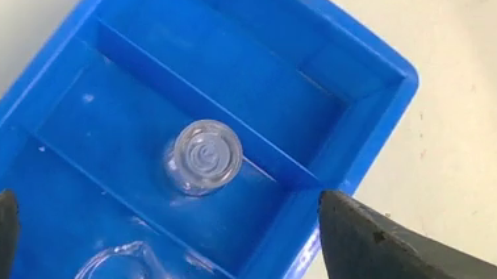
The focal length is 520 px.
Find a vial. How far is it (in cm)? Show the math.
Pixel: (201, 157)
Opposite edges: (179, 133), (228, 182)
Apparent size = sqrt((228 - 179)**2 + (182 - 133)**2) = 69 px
Actual size ~ 4.0 cm
Distance = focal length * actual size / apparent size = 520 * 4.0 / 69 = 30.1 cm
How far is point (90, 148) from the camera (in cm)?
37.1
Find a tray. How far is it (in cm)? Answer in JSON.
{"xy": [367, 121], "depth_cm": 33.7}
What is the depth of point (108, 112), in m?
0.376
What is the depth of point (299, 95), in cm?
39.8
